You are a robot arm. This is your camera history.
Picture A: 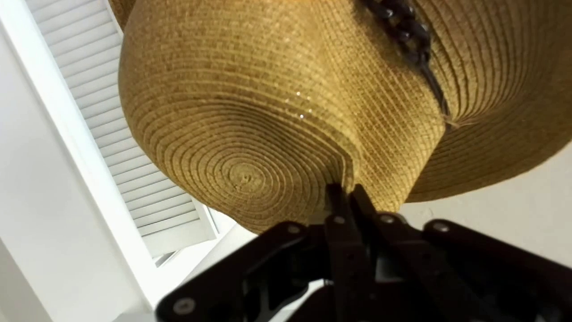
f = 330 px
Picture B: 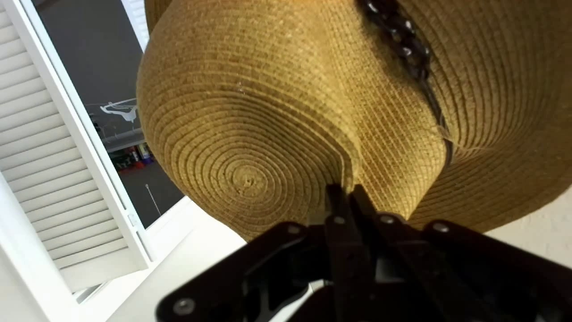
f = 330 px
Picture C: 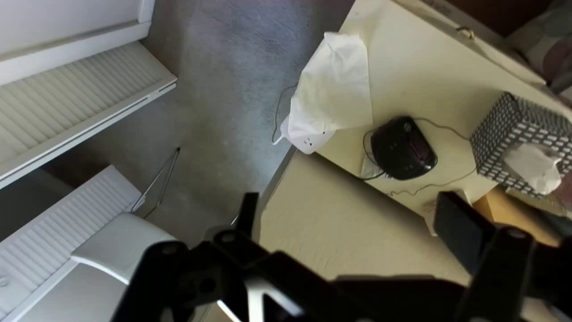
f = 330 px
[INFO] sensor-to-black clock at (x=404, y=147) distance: 65.5 cm.
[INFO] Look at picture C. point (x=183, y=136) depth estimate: 186.0 cm.
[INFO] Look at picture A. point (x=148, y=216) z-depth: 107.0 cm.
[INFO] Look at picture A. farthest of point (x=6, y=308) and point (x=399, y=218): Point (x=6, y=308).
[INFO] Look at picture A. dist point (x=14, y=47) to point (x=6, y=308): 64.8 cm.
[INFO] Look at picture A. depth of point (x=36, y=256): 80.2 cm.
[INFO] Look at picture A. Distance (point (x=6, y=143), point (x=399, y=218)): 97.4 cm.
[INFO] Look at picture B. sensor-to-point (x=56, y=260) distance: 95.5 cm.
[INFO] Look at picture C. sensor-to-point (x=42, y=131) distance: 112.0 cm.
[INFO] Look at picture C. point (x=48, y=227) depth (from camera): 204.4 cm.
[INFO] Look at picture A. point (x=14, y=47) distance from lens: 82.7 cm.
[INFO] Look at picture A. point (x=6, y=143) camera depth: 78.4 cm.
